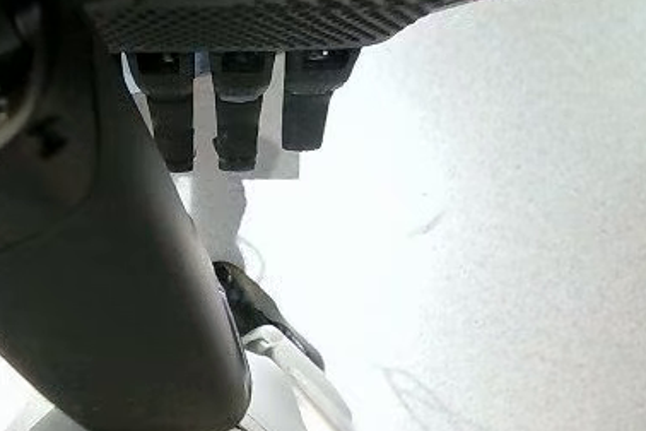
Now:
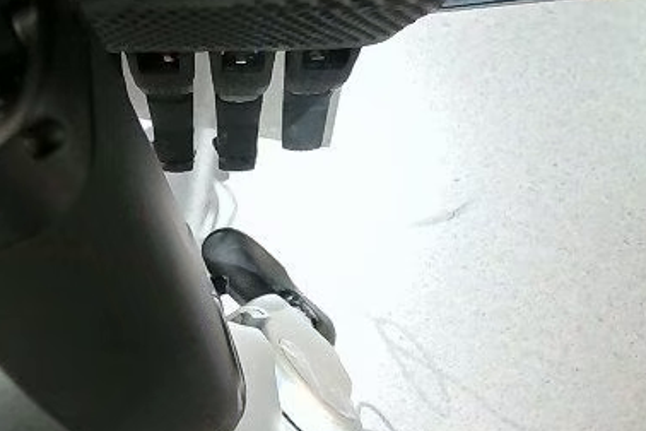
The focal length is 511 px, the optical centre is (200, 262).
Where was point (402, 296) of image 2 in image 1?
[392, 314]
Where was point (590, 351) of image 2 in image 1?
[590, 345]
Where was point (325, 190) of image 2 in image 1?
[302, 221]
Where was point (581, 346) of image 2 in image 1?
[580, 341]
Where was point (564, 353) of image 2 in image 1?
[564, 350]
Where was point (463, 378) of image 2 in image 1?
[468, 389]
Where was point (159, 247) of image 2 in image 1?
on the gripper
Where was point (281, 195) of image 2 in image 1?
[261, 232]
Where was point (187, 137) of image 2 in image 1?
on the gripper
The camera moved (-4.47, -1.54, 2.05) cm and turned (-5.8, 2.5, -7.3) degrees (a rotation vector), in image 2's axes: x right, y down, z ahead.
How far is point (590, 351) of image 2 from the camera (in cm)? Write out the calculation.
In image 1: (590, 345)
Lens distortion: small
Without the rotation = (590, 345) rotated by (5.8, -2.5, 7.3) degrees = (541, 336)
Shift in x = 541 - 590 = -49 px
Pixels from centre = 541 - 200 = 341 px
Depth = (focal length * move right - pixels from centre * move ahead) / shift = (511 * (-4.47) - 341 * 2.05) / (-49) = (-2284.17 - 699.05) / (-49) = -2983.22 / (-49) = 60.9 cm
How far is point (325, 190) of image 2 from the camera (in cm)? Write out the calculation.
In image 1: (302, 221)
Lens distortion: small
Without the rotation = (302, 221) rotated by (5.8, -2.5, 7.3) degrees = (288, 181)
Shift in x = 288 - 325 = -37 px
Pixels from centre = 288 - 200 = 88 px
Depth = (focal length * move right - pixels from centre * move ahead) / shift = (511 * (-4.47) - 88 * 2.05) / (-37) = (-2284.17 - 180.4) / (-37) = -2464.57 / (-37) = 66.6 cm
